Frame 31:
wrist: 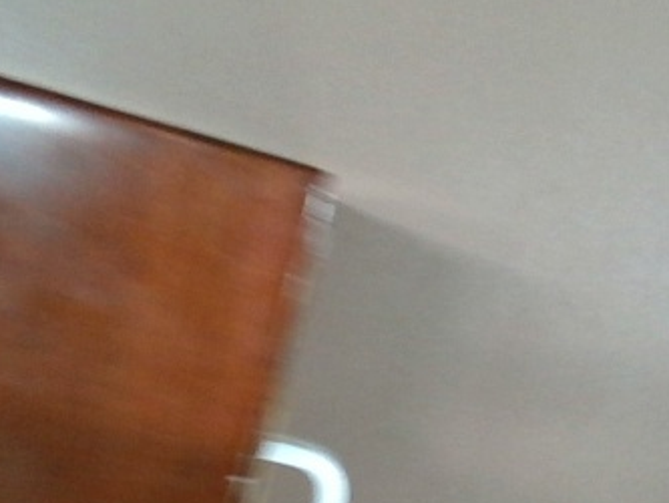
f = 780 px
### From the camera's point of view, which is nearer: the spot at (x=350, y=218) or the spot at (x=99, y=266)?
the spot at (x=99, y=266)

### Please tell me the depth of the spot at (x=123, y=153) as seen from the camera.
around 8 inches

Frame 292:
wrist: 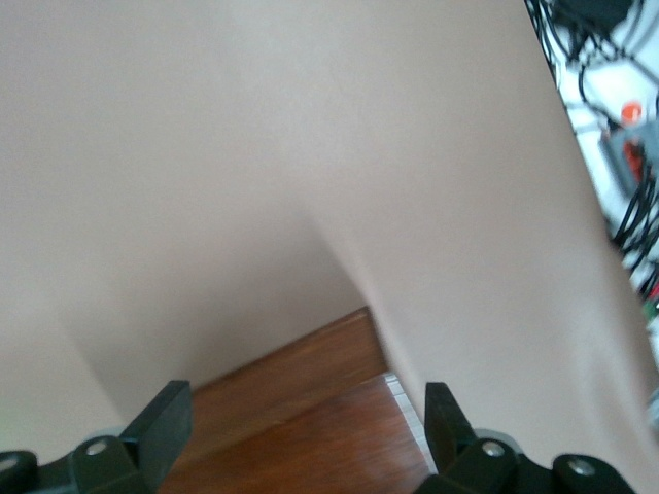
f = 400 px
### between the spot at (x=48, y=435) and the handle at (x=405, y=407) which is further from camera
the spot at (x=48, y=435)

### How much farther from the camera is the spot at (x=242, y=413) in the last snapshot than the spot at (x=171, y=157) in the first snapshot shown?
8 inches

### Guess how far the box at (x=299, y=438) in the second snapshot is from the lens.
around 14 inches

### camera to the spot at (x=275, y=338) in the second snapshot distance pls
around 23 inches

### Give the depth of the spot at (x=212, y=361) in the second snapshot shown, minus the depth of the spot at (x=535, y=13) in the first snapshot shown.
6 inches

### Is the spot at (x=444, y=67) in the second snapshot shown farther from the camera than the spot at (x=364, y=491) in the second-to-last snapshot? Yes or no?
yes

